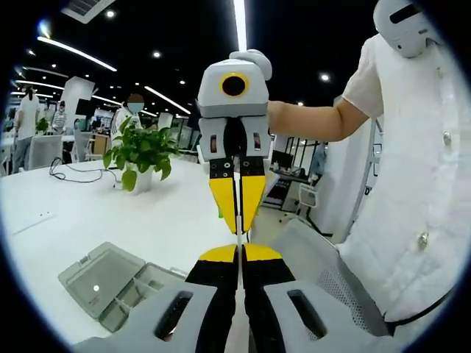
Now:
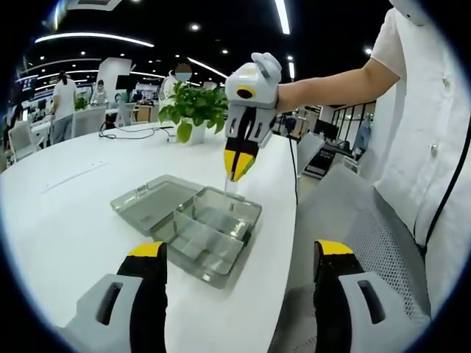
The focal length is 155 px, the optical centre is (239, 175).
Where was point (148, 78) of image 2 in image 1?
[108, 104]
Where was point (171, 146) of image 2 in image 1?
[117, 194]
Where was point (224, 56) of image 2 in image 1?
[181, 87]
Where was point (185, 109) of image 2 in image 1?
[129, 153]
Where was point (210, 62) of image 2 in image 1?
[167, 93]
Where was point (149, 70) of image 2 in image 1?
[109, 95]
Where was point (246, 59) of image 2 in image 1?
hidden
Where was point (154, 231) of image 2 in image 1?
[104, 318]
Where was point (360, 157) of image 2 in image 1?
[317, 183]
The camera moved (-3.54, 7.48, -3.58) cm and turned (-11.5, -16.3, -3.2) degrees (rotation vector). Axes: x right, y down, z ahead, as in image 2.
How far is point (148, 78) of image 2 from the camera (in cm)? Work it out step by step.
Same point in image 1: (108, 104)
Lens distortion: too large to triangulate
Depth by eye ≈ 386.5 cm
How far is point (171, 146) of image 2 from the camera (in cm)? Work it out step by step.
Same point in image 1: (117, 194)
Lens distortion: too large to triangulate
Depth by eye ≈ 63.6 cm
